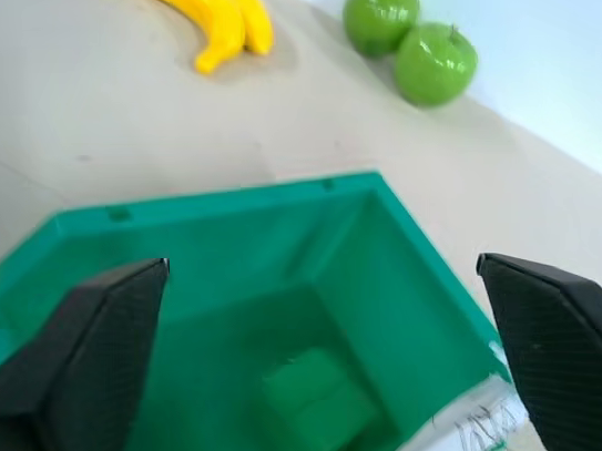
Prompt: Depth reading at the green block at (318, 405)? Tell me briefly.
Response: About 18.3 cm from the camera.

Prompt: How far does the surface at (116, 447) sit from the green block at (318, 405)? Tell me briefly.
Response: The distance is about 12.7 cm.

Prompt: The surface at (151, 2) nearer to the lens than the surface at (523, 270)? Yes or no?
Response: no

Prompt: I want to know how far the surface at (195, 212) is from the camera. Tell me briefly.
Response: Approximately 16.2 cm.

